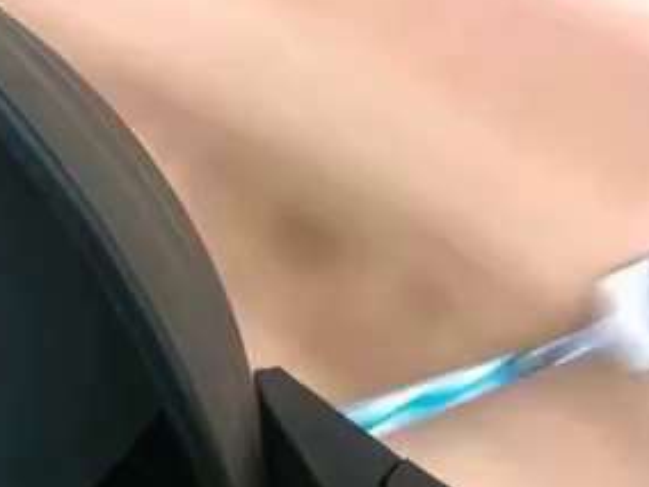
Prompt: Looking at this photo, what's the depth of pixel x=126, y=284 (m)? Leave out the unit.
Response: 0.06

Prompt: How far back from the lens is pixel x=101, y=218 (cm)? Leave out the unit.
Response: 6

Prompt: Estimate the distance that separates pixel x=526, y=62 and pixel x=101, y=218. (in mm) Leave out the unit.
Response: 193

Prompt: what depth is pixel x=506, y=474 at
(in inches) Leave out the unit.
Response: 9

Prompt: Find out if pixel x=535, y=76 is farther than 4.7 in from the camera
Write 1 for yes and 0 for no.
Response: 1

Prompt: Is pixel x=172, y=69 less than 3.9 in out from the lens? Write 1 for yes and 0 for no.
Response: 0

